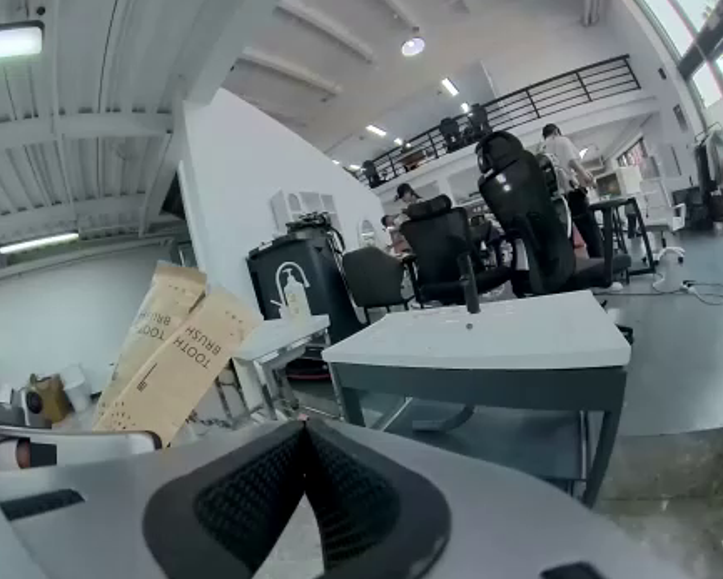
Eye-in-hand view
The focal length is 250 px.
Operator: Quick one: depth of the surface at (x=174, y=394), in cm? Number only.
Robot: 13.3
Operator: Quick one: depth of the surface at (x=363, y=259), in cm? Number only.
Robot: 163.8
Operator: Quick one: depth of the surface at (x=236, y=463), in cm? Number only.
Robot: 6.4
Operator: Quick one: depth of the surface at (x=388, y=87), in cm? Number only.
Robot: 532.9
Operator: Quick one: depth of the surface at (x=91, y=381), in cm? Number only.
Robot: 251.8
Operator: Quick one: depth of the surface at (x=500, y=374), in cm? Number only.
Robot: 44.9
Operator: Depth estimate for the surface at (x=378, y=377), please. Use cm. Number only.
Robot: 62.7
